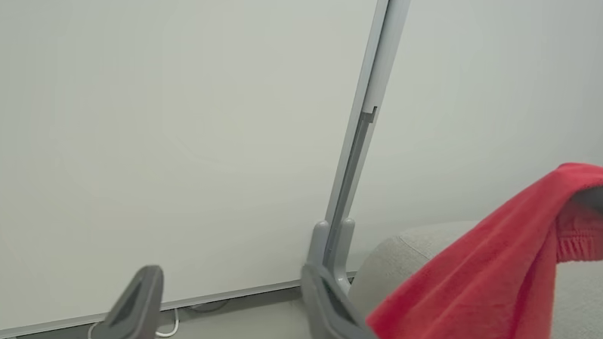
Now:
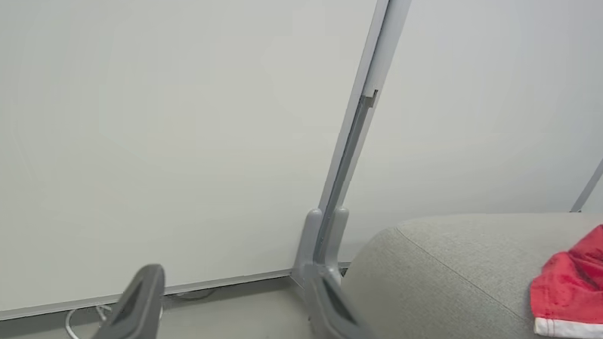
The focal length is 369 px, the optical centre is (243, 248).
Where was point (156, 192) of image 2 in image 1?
[170, 209]
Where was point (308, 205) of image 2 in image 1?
[315, 218]
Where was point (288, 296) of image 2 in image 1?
[298, 306]
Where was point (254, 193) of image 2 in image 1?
[262, 208]
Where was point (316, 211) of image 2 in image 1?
[323, 223]
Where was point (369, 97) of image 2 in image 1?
[369, 113]
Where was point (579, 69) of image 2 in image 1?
[575, 76]
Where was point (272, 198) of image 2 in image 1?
[280, 211]
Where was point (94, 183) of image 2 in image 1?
[113, 204]
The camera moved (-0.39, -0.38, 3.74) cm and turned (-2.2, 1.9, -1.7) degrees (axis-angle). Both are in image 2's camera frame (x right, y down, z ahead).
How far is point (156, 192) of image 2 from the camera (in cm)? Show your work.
In image 1: (170, 209)
Lens distortion: small
Corrected for the turn = (170, 209) rotated by (2.2, -1.9, 1.7) degrees = (158, 192)
Shift in x = 158 - 156 = 2 px, too small to triangulate
Depth ≈ 65.0 cm
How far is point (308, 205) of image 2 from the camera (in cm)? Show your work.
In image 1: (315, 218)
Lens distortion: small
Corrected for the turn = (315, 218) rotated by (2.2, -1.9, 1.7) degrees = (304, 206)
Shift in x = 304 - 308 = -4 px, too small to triangulate
Depth ≈ 82.1 cm
